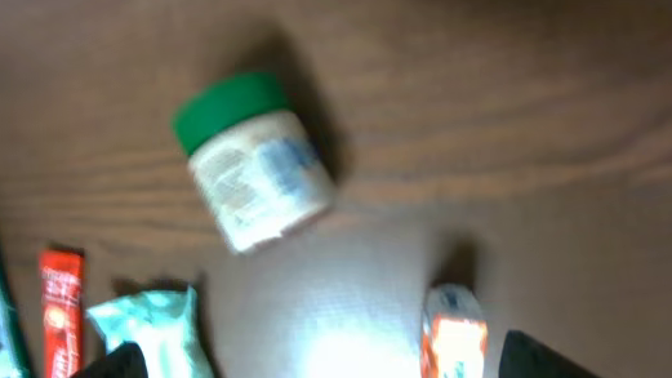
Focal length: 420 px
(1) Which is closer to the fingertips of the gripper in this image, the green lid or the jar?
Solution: jar
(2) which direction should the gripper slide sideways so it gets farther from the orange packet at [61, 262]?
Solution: right
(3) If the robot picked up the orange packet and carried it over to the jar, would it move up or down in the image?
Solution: up
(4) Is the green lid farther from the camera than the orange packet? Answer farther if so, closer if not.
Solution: closer
